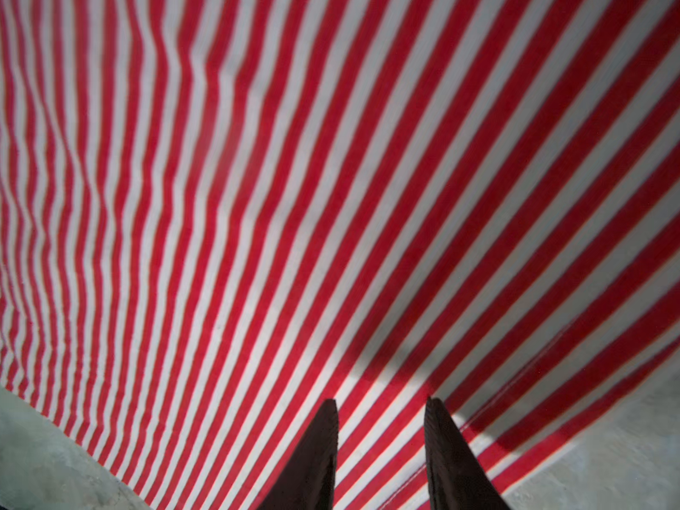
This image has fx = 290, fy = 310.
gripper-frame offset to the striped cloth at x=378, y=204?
Right: 0.2 centimetres; up: 5.8 centimetres; forward: 2.7 centimetres.
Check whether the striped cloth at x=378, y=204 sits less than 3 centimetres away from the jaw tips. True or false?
False.
